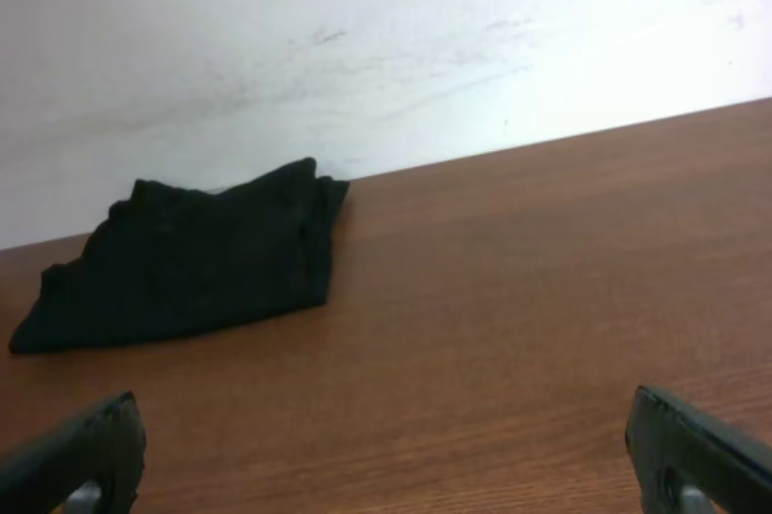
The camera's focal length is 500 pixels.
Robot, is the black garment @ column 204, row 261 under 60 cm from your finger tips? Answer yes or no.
yes
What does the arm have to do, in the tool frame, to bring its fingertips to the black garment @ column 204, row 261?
17.8 cm to the left, 16.1 cm down, 35.4 cm forward
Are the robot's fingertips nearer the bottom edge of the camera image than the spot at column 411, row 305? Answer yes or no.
yes
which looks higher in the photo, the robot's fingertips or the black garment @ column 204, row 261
the black garment @ column 204, row 261
